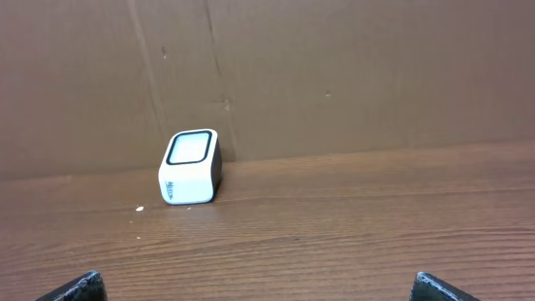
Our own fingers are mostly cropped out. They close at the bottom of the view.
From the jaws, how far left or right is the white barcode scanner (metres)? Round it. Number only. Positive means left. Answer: 0.11
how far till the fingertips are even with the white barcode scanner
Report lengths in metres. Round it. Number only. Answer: 0.39
